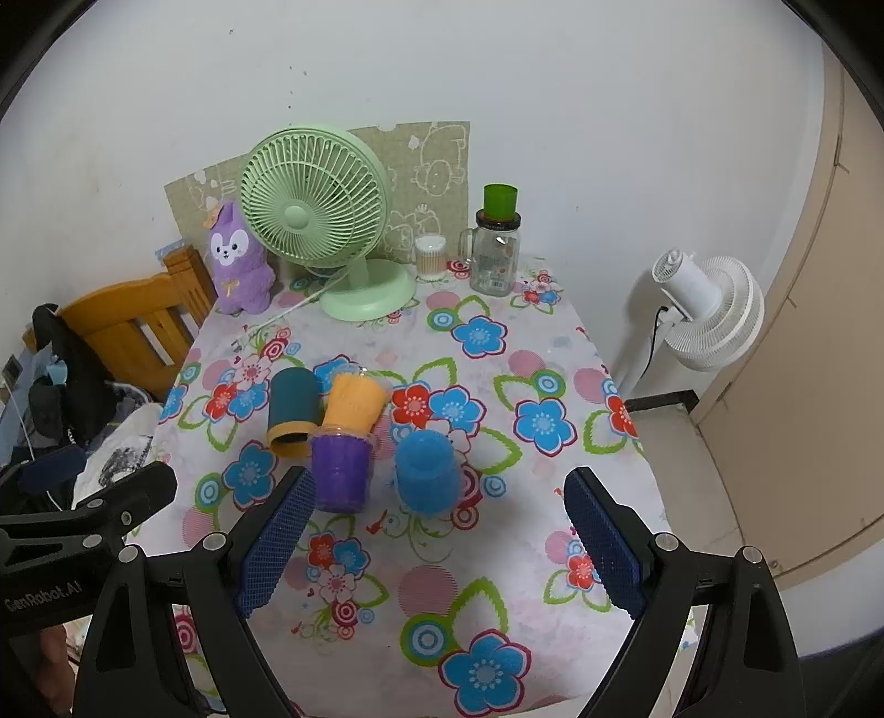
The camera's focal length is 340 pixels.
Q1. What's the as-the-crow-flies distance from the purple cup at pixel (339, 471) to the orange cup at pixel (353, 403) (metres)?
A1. 0.082 m

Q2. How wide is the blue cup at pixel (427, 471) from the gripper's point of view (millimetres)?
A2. 58 mm

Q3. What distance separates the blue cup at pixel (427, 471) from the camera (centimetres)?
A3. 28.9 cm

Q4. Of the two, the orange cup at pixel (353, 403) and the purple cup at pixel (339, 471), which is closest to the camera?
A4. the purple cup

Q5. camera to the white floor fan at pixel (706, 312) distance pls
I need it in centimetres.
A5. 55.2 cm

